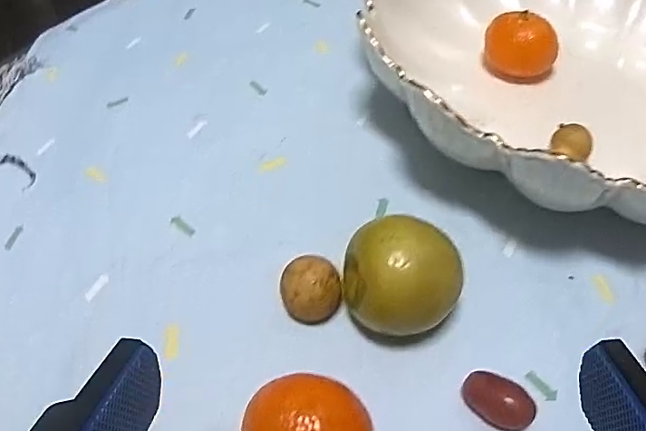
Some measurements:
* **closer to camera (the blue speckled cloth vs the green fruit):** the green fruit
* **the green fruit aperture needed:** 4.5 cm
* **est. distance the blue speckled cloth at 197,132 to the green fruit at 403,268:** 16.4 cm
